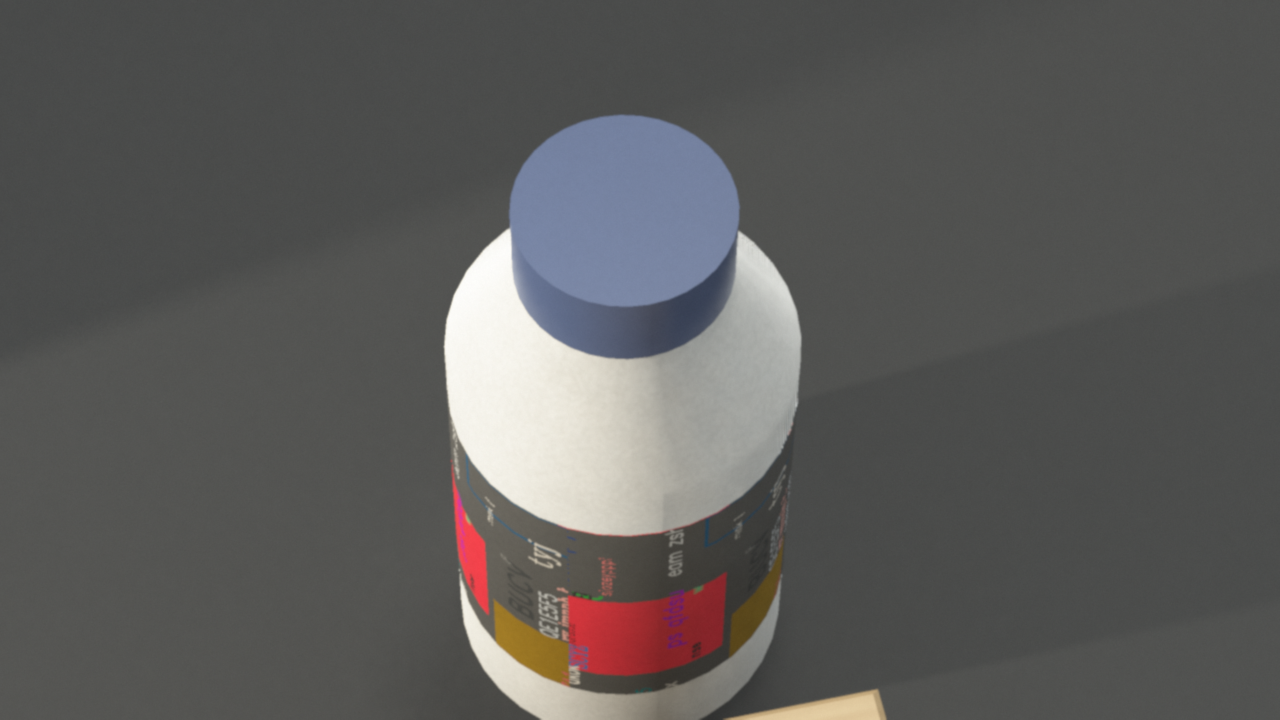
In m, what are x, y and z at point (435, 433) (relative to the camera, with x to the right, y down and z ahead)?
(-0.032, 0.012, 0.595)

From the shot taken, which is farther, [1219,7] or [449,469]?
[1219,7]

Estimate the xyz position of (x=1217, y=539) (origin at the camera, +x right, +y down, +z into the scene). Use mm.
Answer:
(90, 28, 586)

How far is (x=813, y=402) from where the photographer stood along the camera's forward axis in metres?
0.60

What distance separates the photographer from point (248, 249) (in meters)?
0.61

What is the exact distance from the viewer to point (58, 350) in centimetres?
60.2

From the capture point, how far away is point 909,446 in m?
0.59

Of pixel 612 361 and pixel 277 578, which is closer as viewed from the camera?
pixel 612 361

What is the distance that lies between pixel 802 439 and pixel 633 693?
61mm

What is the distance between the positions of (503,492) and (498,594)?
3.2 centimetres

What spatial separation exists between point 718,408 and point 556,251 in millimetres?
34

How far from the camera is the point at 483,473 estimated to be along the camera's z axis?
51.7 cm

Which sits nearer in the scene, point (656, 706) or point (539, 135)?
point (656, 706)

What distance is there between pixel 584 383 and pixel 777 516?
0.176ft

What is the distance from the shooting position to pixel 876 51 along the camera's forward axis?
2.082ft

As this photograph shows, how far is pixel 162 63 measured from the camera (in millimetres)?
632

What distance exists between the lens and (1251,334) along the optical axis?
1.988 ft

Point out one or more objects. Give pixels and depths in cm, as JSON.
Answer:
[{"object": "bottle", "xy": [622, 431], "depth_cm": 49.8}]
